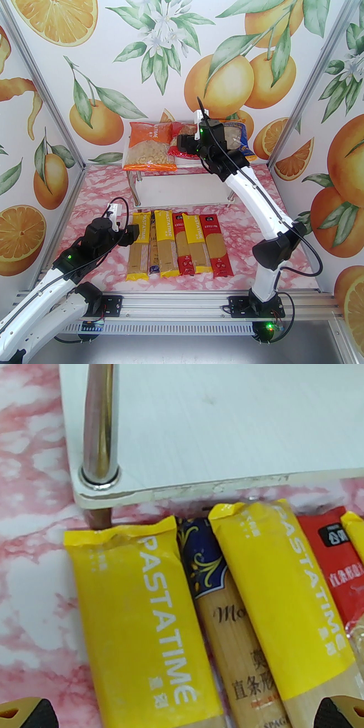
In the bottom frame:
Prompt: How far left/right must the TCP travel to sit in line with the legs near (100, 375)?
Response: left: 31 mm

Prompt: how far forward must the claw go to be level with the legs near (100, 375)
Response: 129 mm

